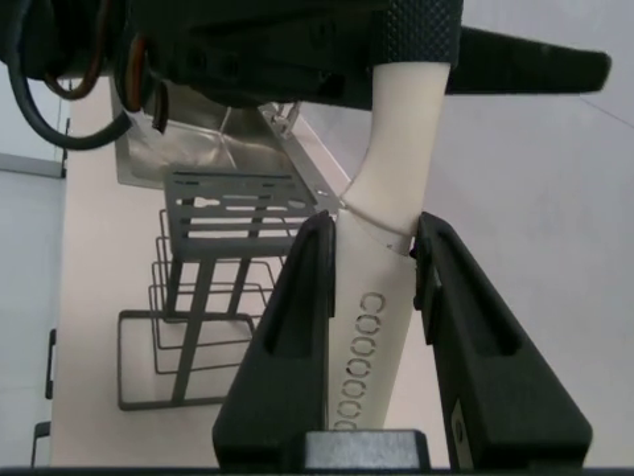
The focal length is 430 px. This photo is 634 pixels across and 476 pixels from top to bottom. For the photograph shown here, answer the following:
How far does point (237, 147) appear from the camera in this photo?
1.052 metres

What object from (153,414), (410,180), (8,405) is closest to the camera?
(410,180)

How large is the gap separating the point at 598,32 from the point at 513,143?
171 millimetres

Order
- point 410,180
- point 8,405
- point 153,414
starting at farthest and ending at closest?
1. point 8,405
2. point 153,414
3. point 410,180

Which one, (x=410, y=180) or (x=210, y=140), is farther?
(x=210, y=140)

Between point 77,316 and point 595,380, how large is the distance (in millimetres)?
593

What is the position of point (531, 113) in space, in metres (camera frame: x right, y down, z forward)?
(0.304, -0.177, 0.589)

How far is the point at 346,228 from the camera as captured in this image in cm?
12.2

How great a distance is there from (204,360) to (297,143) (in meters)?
0.635

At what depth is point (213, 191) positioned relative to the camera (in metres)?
0.363

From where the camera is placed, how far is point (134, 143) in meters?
0.740

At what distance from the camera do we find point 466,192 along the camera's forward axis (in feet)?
2.299

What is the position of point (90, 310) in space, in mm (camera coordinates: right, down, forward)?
(-242, 77, 476)

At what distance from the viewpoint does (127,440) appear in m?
0.388

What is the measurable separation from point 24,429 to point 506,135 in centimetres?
117.0

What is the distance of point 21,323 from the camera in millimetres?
1198

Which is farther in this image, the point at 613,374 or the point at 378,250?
the point at 613,374

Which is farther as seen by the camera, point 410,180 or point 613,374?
point 613,374

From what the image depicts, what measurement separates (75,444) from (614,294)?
22.28 inches

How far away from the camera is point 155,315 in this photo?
49.2 cm

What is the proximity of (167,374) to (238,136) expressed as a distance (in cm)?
75.6

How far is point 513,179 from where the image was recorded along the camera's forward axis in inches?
24.22

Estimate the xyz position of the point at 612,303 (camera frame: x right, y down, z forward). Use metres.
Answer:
(0.343, 0.076, 0.476)
